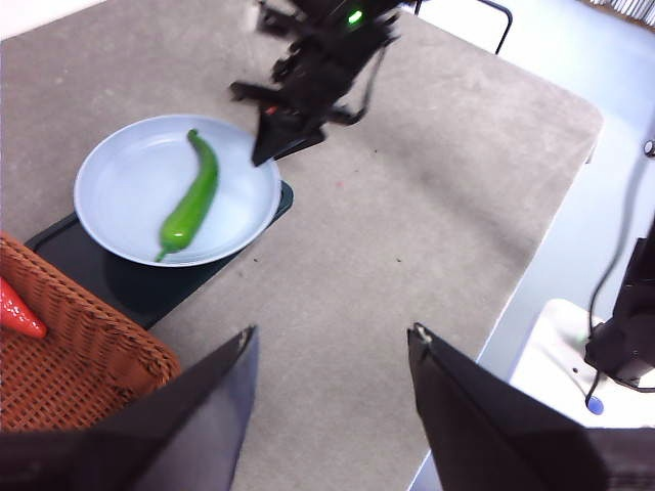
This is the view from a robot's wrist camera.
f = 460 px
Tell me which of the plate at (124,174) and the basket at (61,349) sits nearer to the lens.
the basket

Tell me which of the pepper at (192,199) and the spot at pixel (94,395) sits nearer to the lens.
the spot at pixel (94,395)

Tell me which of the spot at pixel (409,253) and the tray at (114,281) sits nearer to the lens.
the tray at (114,281)

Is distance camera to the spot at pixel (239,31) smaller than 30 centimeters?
no

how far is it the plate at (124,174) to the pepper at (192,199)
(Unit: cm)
9.3 centimeters

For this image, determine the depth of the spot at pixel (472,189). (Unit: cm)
63.0 centimeters

